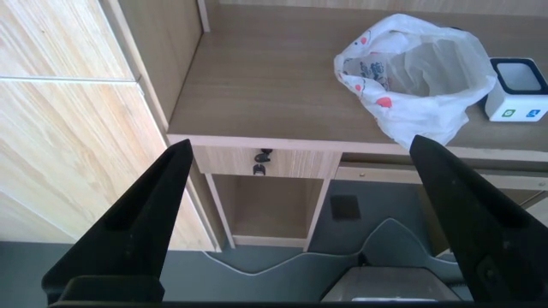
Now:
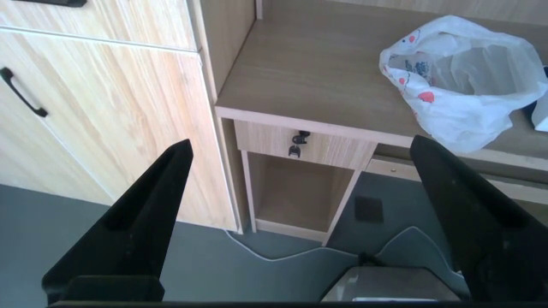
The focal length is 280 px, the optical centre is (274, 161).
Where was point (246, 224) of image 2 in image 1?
[223, 242]
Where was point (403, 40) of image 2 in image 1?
[355, 43]
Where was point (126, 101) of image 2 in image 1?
[66, 139]
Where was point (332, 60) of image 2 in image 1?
[287, 69]
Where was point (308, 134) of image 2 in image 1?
[271, 151]
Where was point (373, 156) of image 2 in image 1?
[340, 164]
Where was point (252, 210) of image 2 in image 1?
[227, 227]
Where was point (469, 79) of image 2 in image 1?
[423, 75]
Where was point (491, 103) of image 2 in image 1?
[446, 103]
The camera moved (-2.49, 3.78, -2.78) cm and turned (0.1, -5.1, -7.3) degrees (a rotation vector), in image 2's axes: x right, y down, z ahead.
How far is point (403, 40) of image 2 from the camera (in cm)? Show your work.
Match in image 1: (355, 43)
Lens distortion: small
With the camera's turn undone = (355, 43) rotated by (-0.1, 5.1, 7.3) degrees = (398, 53)
Disparity in y = 53 - 40 = 13 px
Pixels from centre = 53 - 161 = -108 px
Depth = (focal length * move down - pixels from centre * move ahead) / disparity = (280 * 3.78 - (-108) * (-2.78)) / 13 = (1058.4 - 300.24) / 13 = 758.16 / 13 = 58.3 cm
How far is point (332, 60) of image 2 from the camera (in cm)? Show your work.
Match in image 1: (287, 69)
Lens distortion: small
With the camera's turn undone = (287, 69) rotated by (-0.1, 5.1, 7.3) degrees = (324, 73)
Disparity in y = 73 - 60 = 13 px
Pixels from centre = 73 - 161 = -88 px
Depth = (focal length * move down - pixels from centre * move ahead) / disparity = (280 * 3.78 - (-88) * (-2.78)) / 13 = (1058.4 - 244.64) / 13 = 813.76 / 13 = 62.6 cm
